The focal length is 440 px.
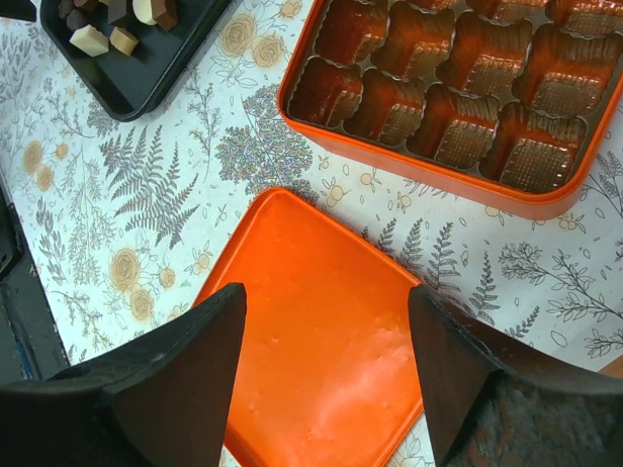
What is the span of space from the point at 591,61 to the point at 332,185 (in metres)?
0.17

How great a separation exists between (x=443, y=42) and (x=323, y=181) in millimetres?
123

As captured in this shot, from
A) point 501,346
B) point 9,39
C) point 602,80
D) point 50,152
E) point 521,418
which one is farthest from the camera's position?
point 9,39

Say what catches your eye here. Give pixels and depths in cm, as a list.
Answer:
- orange lid (321, 337): 30.7 cm

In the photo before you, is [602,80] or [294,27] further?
[294,27]

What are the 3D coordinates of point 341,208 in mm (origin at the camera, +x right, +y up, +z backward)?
(22, 18, -316)

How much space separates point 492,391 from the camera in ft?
0.23

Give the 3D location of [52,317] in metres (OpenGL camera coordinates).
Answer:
(-0.271, -0.089, -0.465)

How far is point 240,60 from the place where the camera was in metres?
0.38

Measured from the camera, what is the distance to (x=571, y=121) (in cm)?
21.4

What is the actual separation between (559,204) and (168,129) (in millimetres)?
336

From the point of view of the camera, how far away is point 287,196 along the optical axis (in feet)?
1.10

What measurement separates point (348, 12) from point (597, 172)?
0.18 metres

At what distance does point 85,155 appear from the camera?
0.47 meters

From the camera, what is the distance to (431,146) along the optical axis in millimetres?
277

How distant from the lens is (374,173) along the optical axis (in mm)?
306

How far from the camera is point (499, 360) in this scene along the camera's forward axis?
8.0 cm

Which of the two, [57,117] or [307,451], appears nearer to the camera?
[307,451]
